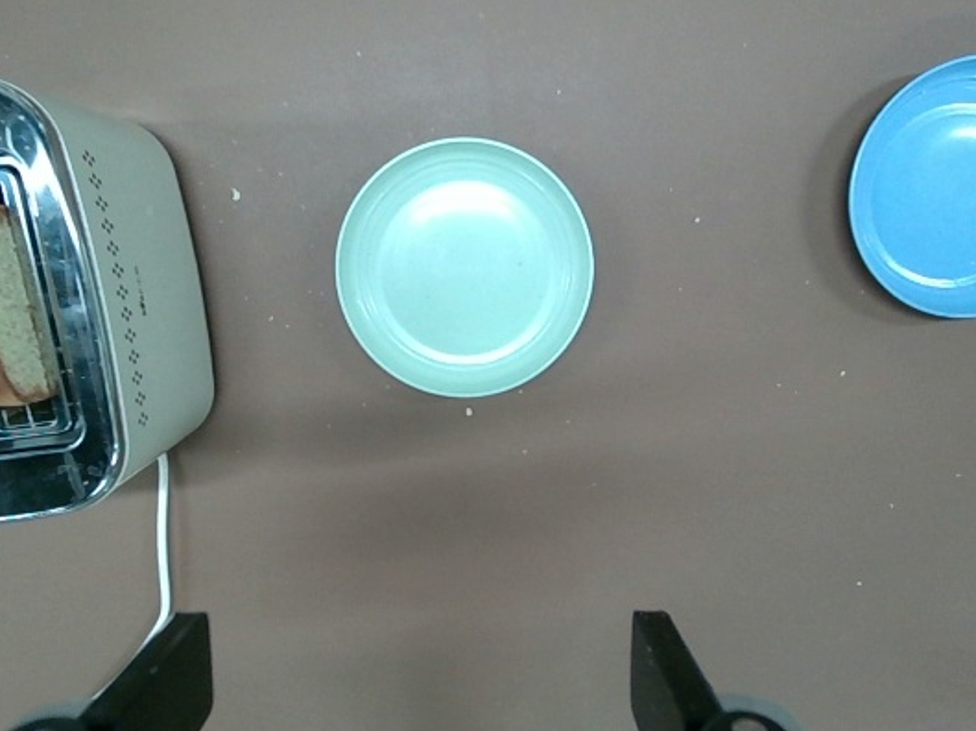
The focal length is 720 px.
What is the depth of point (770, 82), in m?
0.551
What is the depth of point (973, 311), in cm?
56.3
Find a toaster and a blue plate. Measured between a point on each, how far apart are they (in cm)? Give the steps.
Toaster: pixel (87, 187), depth ≈ 40.6 cm
Blue plate: pixel (952, 172), depth ≈ 55.6 cm
Gap in the image plane ≈ 60.0 cm
Depth gap = 55.6 - 40.6 = 15.0 cm
Distance = √(gap in the image plane² + depth gap²) = √(60.0² + 15.0²) = 61.8 cm
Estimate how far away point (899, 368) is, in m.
0.593
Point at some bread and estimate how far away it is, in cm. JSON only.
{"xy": [2, 344], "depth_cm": 36.1}
